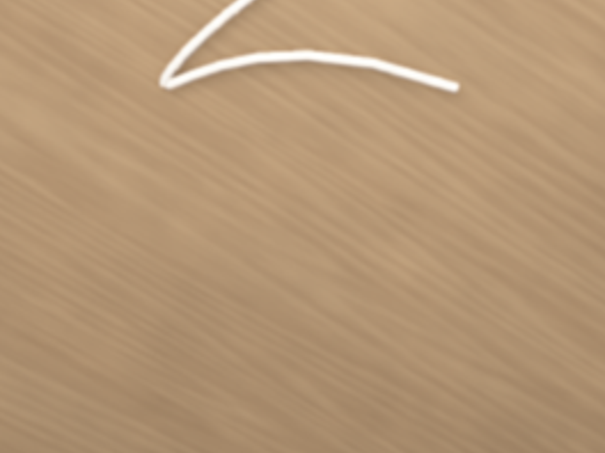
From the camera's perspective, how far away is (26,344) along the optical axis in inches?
16.30

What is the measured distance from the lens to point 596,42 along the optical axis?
0.341m

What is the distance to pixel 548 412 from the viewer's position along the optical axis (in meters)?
0.414

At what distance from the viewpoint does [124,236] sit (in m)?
0.389

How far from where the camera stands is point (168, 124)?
36.6 cm

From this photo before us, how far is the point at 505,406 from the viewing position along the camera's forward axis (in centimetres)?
41.3

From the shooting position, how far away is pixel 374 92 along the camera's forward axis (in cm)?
35.5
